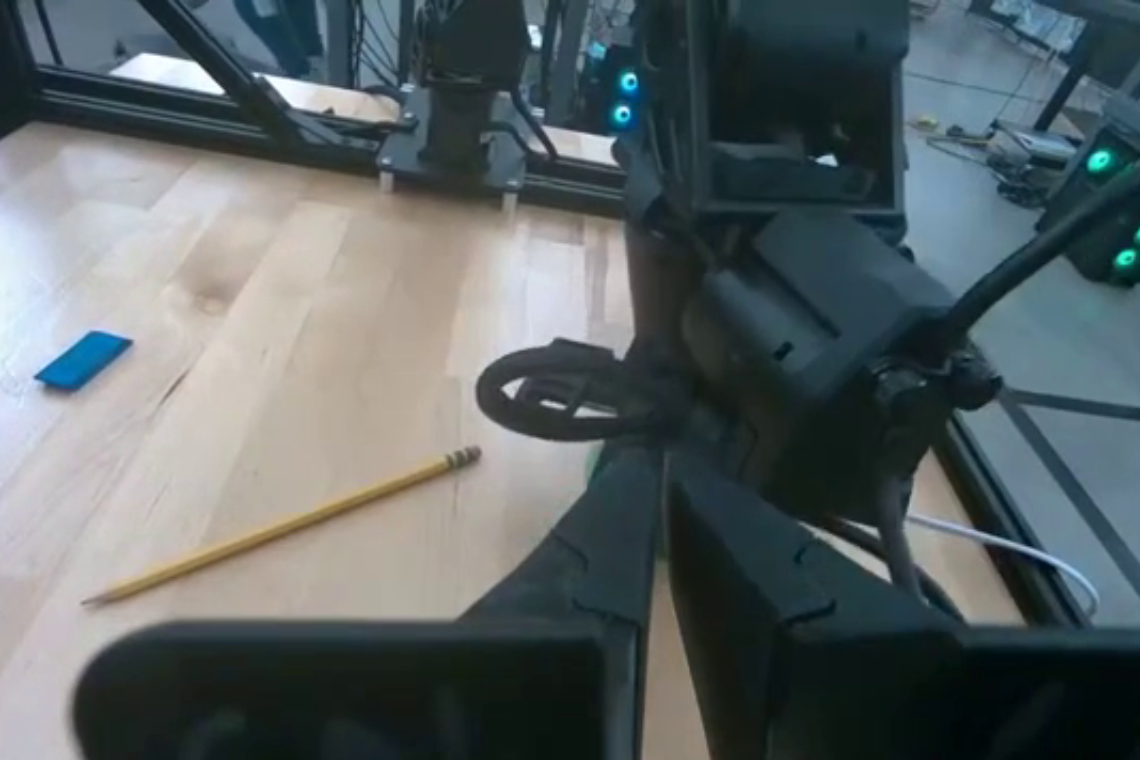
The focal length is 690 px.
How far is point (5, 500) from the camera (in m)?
0.31
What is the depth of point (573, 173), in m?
0.65
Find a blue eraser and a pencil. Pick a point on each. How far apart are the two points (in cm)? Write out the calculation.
Blue eraser: at (97, 351), depth ≈ 38.7 cm
Pencil: at (455, 460), depth ≈ 37.7 cm
Difference in the image plane ≈ 21.3 cm
Depth difference = 38.7 − 37.7 = 1.0 cm
Distance = √(difference in the image plane² + depth difference²) = √(21.3² + 1.0²) = 21.3 cm
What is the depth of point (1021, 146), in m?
3.40
